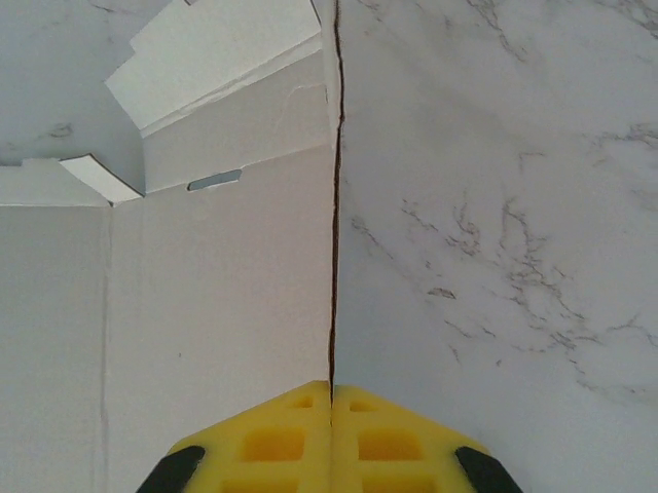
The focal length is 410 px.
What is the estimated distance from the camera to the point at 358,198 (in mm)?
218

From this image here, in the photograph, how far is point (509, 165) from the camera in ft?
0.717

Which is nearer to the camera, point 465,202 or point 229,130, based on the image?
point 229,130

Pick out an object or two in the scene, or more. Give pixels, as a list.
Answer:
- upright panel [207,309]

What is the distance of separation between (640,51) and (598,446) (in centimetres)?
21.6

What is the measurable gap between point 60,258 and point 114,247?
0.028 metres

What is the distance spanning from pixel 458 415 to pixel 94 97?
0.263m

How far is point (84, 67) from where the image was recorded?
22.0 cm

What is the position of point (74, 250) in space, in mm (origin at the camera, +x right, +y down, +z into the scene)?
(-129, 0, 204)

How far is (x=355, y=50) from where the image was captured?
0.720 ft

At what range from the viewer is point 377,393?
218 mm

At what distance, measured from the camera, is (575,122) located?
8.61 inches

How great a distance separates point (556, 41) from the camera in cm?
21.9

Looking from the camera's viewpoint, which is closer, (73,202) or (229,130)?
(229,130)

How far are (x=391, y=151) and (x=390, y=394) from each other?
0.132 meters

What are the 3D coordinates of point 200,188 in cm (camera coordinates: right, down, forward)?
(-5.0, -2.4, 15.8)

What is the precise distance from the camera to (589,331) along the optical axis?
21.8cm
